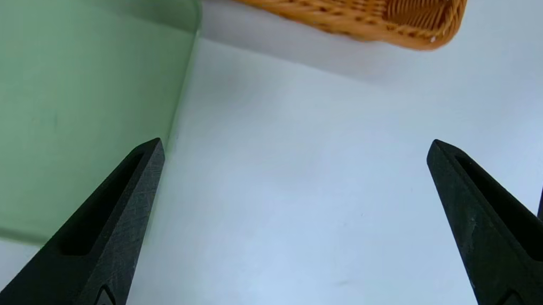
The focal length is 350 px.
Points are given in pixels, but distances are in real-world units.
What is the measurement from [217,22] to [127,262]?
0.31 metres

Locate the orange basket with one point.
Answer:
(348,4)

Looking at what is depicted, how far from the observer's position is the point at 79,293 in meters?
0.06

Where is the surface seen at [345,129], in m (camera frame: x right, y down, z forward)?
(0.076, -0.024, 0.360)

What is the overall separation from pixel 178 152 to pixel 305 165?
12.6 cm

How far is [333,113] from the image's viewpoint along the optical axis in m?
0.36

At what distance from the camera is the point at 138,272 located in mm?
320

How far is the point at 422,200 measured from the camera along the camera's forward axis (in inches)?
14.48

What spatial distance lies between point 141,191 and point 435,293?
14.42 inches

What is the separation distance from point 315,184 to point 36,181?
0.865 ft

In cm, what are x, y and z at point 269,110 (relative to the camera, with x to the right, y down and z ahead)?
(-0.2, -4.2, 35.0)

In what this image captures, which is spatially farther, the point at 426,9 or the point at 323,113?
the point at 323,113

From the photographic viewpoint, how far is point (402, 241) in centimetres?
36.1

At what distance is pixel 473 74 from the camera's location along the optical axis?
1.271 ft

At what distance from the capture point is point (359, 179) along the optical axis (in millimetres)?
359

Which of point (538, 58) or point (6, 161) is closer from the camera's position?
point (6, 161)

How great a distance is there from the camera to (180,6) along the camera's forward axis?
34.1cm

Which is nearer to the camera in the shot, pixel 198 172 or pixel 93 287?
pixel 93 287
